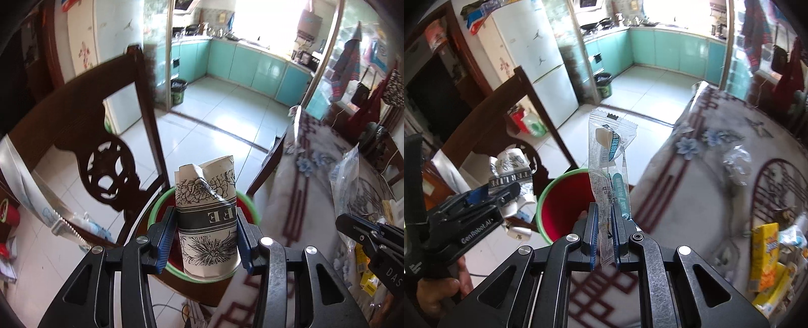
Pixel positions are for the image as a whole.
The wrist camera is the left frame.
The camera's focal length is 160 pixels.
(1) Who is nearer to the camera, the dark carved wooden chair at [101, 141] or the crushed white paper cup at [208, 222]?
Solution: the crushed white paper cup
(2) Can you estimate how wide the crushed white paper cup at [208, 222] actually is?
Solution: 4.0 centimetres
